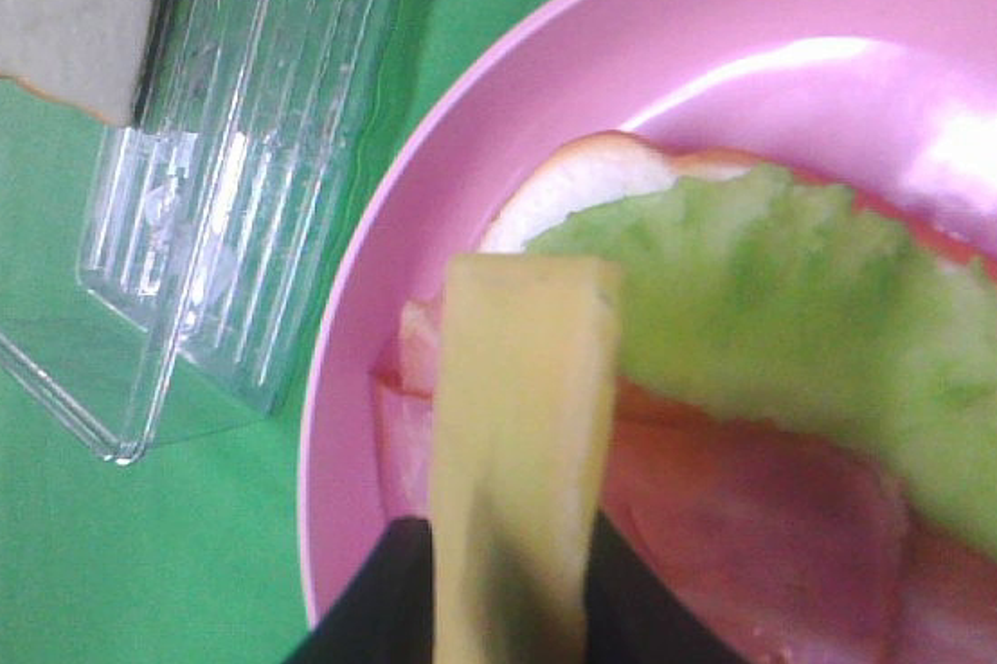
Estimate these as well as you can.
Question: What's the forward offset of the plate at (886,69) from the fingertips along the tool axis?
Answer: About 6.0 centimetres

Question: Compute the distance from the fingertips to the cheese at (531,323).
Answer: About 3.6 centimetres

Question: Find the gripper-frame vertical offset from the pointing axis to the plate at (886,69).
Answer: Up 6.0 centimetres

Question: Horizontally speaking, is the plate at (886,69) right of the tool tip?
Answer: Yes

